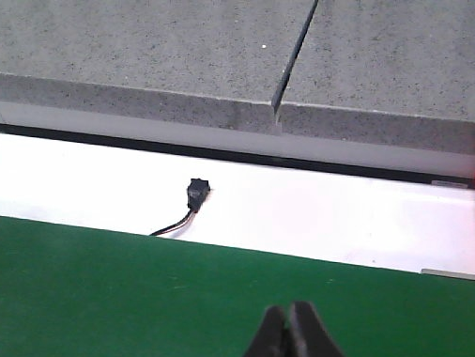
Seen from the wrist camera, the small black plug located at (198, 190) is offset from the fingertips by 10.0 centimeters to the left.
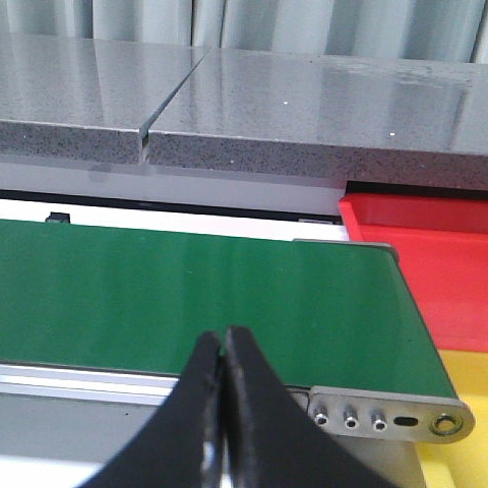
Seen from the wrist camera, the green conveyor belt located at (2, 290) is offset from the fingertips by 13.8 centimeters to the left.
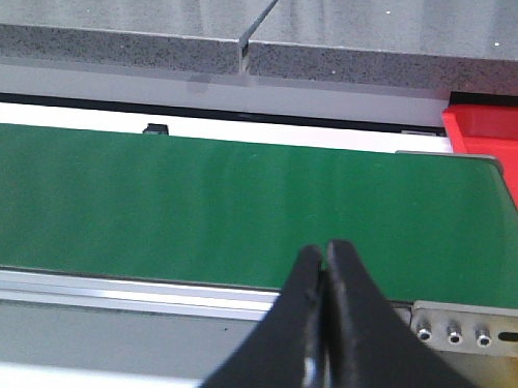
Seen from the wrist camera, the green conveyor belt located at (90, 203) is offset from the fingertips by 14.3 centimeters to the left.
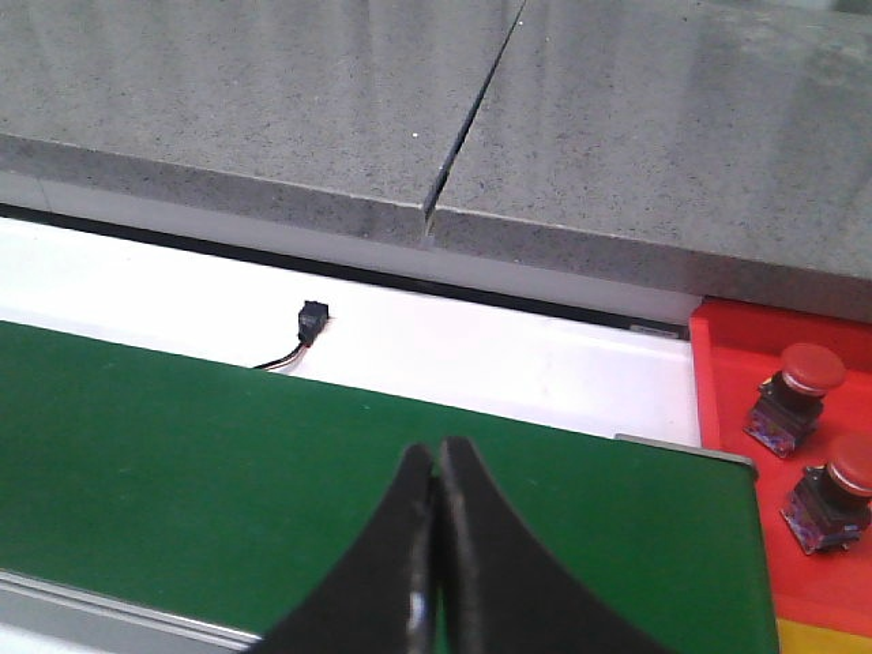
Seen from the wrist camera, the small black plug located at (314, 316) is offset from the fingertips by 9.9 centimeters to the left.
